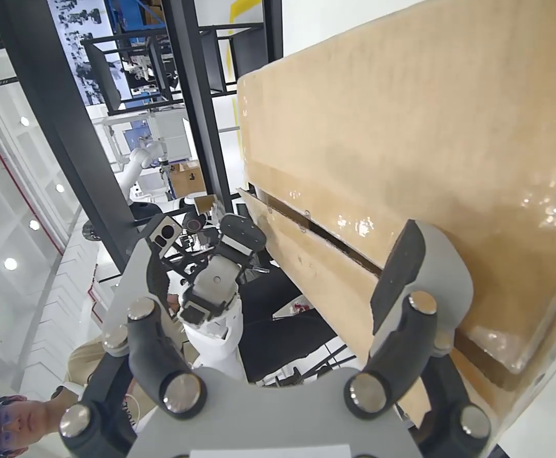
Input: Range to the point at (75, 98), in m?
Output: 0.639 metres
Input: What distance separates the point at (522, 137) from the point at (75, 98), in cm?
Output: 90.9 centimetres
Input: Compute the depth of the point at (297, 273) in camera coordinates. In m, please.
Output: 0.244 metres
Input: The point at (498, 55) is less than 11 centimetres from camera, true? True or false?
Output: True
